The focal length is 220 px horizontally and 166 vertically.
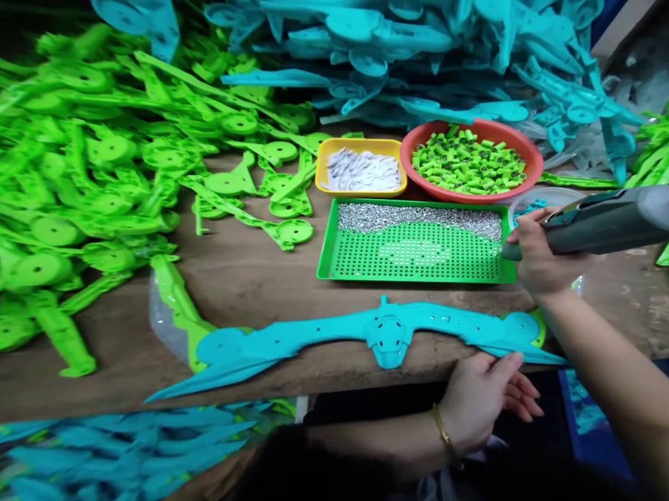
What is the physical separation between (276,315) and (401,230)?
21.3cm

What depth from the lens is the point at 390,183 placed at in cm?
32.8

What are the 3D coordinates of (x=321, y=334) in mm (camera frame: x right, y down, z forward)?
(-12, 127, 284)

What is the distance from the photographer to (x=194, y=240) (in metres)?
0.412

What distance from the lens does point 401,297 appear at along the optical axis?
0.293 m

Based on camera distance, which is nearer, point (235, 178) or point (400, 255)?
point (400, 255)

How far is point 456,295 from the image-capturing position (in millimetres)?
268

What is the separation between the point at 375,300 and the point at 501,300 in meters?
0.169

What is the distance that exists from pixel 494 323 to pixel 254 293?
1.004 feet

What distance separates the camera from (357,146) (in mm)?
348

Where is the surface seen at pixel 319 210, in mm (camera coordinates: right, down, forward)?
(-18, -77, 368)

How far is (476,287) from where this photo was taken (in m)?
0.261

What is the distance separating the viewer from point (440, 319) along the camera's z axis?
243 mm

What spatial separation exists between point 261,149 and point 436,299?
388mm

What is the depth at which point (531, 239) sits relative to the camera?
13.2 cm

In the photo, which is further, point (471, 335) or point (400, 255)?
point (400, 255)

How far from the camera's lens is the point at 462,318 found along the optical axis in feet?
0.770

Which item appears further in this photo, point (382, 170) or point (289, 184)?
point (289, 184)

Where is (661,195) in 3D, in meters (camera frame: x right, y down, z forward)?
(0.147, -0.036, 0.056)

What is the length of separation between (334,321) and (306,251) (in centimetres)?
13.5

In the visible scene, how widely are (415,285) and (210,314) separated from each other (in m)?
0.257
